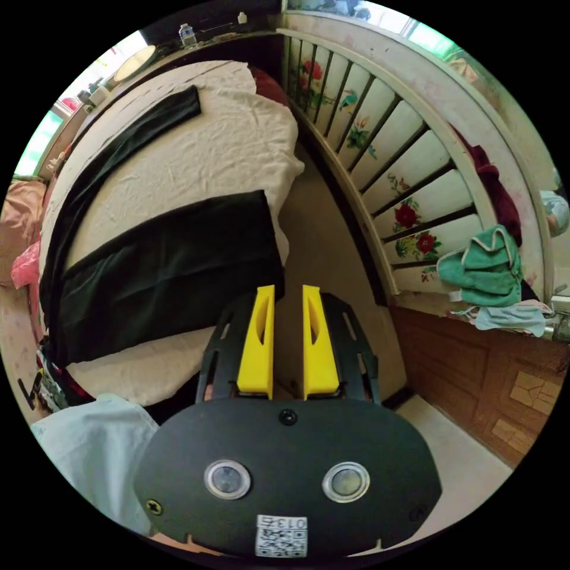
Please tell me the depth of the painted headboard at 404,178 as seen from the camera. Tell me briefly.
Looks like 0.407 m.
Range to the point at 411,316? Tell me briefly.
Around 0.869 m.
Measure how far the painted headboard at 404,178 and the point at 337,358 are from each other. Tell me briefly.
About 0.661 m.
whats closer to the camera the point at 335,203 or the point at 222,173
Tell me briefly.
Pretty sure it's the point at 222,173.
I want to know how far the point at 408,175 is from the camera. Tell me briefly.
Roughly 0.385 m.
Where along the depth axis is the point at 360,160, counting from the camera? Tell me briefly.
About 0.556 m.
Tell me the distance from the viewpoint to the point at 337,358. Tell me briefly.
The camera is 0.070 m from the point at 337,358.
